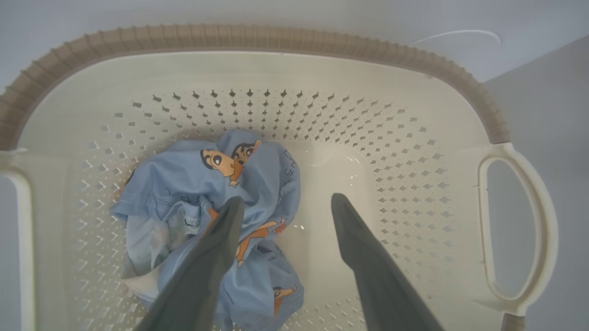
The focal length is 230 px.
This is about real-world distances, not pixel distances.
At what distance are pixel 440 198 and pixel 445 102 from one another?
0.070 metres

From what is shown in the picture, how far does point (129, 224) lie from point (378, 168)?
22.8 centimetres

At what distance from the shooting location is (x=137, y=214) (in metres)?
0.182

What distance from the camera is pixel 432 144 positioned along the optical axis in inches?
6.56

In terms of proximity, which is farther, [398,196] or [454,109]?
[398,196]

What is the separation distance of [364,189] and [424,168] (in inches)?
2.86

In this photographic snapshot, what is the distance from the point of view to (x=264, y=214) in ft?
0.533

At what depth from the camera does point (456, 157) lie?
0.155 meters

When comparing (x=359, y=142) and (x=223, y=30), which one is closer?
(x=223, y=30)

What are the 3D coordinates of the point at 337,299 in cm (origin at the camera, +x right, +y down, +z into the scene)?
(4.6, 13.2, 23.7)

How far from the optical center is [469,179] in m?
0.148

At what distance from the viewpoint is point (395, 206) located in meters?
0.208

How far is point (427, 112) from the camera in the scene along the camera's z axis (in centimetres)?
15.6

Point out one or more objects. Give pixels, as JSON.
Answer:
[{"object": "clothes", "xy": [257, 174]}]

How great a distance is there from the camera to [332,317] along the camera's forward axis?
223mm

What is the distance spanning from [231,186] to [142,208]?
0.260 feet

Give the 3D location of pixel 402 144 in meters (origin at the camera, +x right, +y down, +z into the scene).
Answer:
(0.092, -0.026, 0.188)
